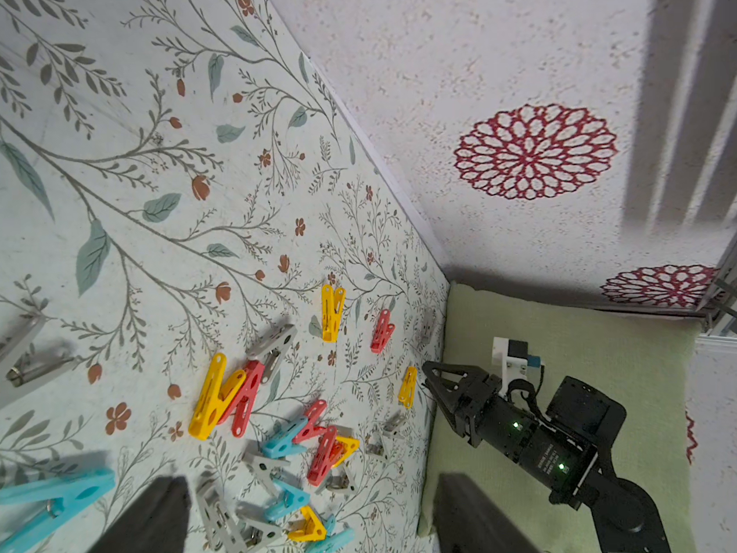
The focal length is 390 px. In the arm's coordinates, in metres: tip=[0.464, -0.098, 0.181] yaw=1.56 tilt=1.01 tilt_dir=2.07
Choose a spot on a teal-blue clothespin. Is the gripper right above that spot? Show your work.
Teal-blue clothespin: pixel (67, 494)
Going straight down, the gripper lands at: (46, 376)
Offset right in the image ≈ 0.009 m
Offset up in the image ≈ -0.060 m
Image right, in the arm's axes = (cos(yaw), sin(yaw)) = (cos(1.56), sin(1.56)) = (0.011, 1.000)
Image up, in the arm's axes = (-sin(yaw), cos(yaw)) = (-1.000, 0.011)
Move = offset right × image right + offset up × image up = 0.009 × (0.011, 1.000) + (-0.060) × (-1.000, 0.011) = (0.060, 0.008) m
Target = tip + move = (0.464, -0.098) + (0.060, 0.008) = (0.524, -0.090) m
Length of the move = √(0.060² + 0.008²) = 0.061 m
Lined up (within 0.02 m)? 0.061 ≥ 0.02, so no
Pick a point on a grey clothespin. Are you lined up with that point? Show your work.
Grey clothespin: pixel (2, 385)
Going straight down, the gripper lands at: (46, 376)
Offset right in the image ≈ -0.018 m
Offset up in the image ≈ 0.001 m
Image right, in the arm's axes = (cos(yaw), sin(yaw)) = (cos(1.56), sin(1.56)) = (0.011, 1.000)
Image up, in the arm's axes = (-sin(yaw), cos(yaw)) = (-1.000, 0.011)
Move = offset right × image right + offset up × image up = -0.018 × (0.011, 1.000) + 0.001 × (-1.000, 0.011) = (-0.001, -0.018) m
Target = tip + move = (0.464, -0.098) + (-0.001, -0.018) = (0.463, -0.116) m
Length of the move = √((-0.001)² + (-0.018)²) = 0.018 m
Lined up (within 0.02 m)? 0.018 < 0.02, so yes
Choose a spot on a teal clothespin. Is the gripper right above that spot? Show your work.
Teal clothespin: pixel (296, 496)
Going straight down, the gripper lands at: (46, 376)
Offset right in the image ≈ 0.198 m
Offset up in the image ≈ -0.154 m
Image right, in the arm's axes = (cos(yaw), sin(yaw)) = (cos(1.56), sin(1.56)) = (0.011, 1.000)
Image up, in the arm's axes = (-sin(yaw), cos(yaw)) = (-1.000, 0.011)
Move = offset right × image right + offset up × image up = 0.198 × (0.011, 1.000) + (-0.154) × (-1.000, 0.011) = (0.156, 0.196) m
Target = tip + move = (0.464, -0.098) + (0.156, 0.196) = (0.620, 0.098) m
Length of the move = √(0.156² + 0.196²) = 0.251 m
Lined up (within 0.02 m)? 0.251 ≥ 0.02, so no
